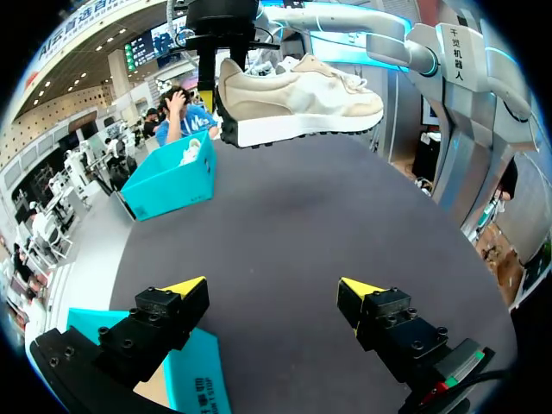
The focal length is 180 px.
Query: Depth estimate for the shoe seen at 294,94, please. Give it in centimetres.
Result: 18.4cm
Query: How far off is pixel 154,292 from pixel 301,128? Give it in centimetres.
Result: 22.8cm
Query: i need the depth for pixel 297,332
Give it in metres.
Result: 0.247m
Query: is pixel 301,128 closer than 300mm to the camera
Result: yes
